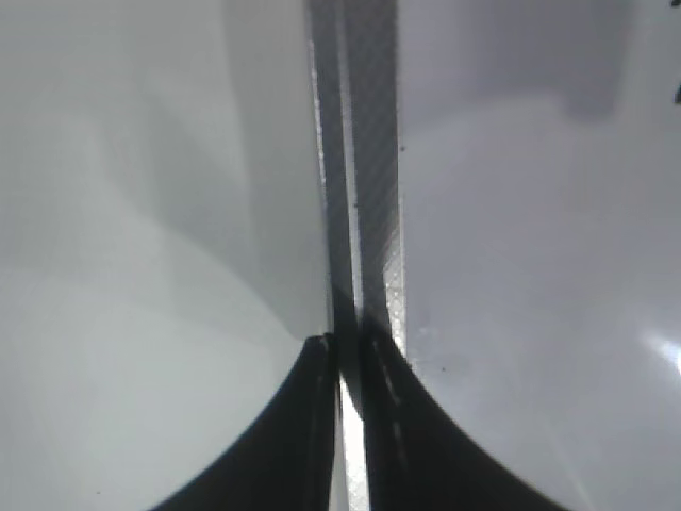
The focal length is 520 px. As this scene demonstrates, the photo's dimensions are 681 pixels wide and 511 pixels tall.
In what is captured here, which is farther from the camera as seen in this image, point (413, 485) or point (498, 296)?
point (498, 296)

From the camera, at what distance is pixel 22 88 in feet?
0.341

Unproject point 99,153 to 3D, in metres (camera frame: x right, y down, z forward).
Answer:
(-0.050, -0.018, 0.110)

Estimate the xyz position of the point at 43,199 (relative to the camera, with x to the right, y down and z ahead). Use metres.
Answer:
(-0.063, -0.008, 0.112)

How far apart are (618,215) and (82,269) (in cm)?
12.1

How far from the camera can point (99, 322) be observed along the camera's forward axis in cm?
12.4

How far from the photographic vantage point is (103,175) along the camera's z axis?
11.1cm

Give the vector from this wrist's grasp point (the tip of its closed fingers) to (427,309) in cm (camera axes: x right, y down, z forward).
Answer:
(1.8, -1.5, 0.1)

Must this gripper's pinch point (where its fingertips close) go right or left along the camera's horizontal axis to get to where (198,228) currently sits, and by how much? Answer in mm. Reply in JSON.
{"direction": "left", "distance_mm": 34}

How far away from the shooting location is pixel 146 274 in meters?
0.120

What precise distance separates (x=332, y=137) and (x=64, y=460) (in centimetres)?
11.0

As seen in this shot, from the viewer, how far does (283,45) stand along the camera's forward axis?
0.103 meters

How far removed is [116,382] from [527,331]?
101 mm

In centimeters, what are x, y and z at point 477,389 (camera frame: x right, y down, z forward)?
(3.4, 3.7, 13.0)

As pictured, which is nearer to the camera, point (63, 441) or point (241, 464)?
point (241, 464)

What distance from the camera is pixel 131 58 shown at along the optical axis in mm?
103

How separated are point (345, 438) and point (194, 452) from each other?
41 millimetres

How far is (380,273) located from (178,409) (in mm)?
65

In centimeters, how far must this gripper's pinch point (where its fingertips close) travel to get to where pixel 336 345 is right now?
0.8

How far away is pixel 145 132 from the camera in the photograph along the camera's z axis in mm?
109

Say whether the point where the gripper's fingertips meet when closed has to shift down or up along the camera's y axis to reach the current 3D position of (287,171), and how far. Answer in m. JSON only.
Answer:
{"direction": "up", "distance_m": 0.046}

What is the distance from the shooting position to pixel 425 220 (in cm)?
11.4

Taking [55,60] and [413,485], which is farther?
[55,60]

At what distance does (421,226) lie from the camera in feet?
0.374

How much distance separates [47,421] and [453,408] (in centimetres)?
10.2
